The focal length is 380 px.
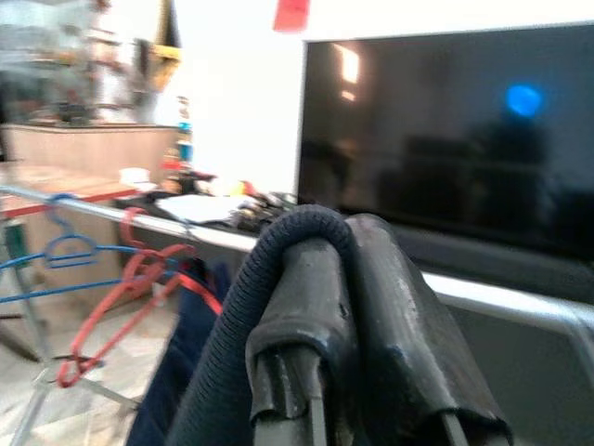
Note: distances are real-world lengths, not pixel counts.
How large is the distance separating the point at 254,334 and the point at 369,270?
0.081 ft

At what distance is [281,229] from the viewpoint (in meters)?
0.08

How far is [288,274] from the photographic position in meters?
0.07

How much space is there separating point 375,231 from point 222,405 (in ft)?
0.18

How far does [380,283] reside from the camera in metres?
0.07

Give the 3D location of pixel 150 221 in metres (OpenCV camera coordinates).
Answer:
(-0.221, 0.003, 0.564)

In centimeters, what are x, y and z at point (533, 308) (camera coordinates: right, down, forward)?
(21.1, 8.0, 33.7)

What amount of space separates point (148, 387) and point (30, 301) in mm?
566

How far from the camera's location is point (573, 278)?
32.47 inches

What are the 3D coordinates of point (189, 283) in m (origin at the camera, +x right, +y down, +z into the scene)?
(-0.157, 0.093, 0.544)

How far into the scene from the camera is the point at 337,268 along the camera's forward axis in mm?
74

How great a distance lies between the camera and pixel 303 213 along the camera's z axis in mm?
84

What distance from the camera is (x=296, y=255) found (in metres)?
0.08

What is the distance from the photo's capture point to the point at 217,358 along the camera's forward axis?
8.9 cm

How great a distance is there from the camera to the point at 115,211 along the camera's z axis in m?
0.61
